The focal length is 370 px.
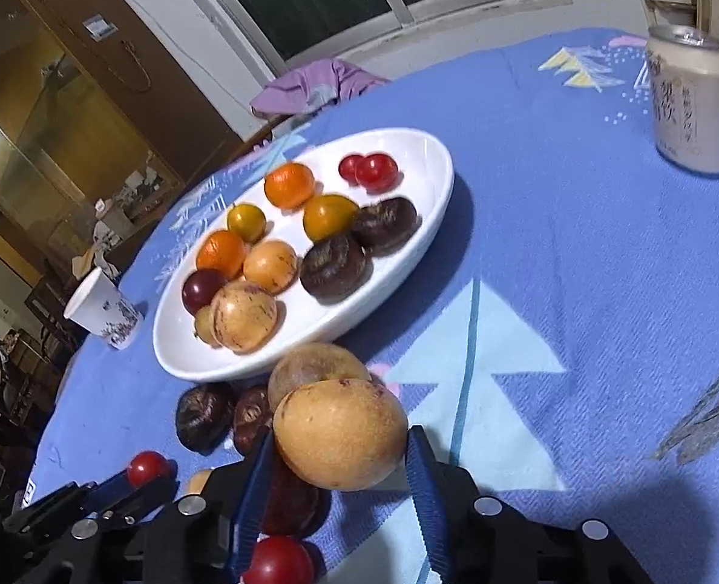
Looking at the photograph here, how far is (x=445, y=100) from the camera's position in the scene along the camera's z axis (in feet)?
1.225

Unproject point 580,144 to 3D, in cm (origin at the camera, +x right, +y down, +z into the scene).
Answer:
(16.5, -11.6, 22.9)

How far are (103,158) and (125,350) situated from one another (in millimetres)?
1421

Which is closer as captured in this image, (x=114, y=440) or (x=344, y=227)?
(x=344, y=227)

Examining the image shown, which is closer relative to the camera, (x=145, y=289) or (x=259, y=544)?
(x=259, y=544)

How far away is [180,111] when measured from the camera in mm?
1165

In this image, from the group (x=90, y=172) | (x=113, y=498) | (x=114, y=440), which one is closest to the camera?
(x=113, y=498)

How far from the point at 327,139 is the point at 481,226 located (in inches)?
11.82

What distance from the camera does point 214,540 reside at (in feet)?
0.202

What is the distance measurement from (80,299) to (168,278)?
129mm

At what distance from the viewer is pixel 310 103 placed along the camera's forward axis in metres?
1.021

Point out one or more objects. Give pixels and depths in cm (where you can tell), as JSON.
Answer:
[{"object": "can", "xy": [693, 100]}, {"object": "round tan fruit", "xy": [340, 434], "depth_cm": 11.1}]

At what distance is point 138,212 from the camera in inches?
51.22

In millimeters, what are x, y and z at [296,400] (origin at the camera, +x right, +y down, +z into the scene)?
(-22, 37, 123)

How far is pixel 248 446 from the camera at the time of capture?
16.6 cm

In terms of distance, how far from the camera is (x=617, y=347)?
131 millimetres

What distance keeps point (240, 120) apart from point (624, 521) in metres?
1.633

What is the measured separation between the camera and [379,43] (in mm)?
1142
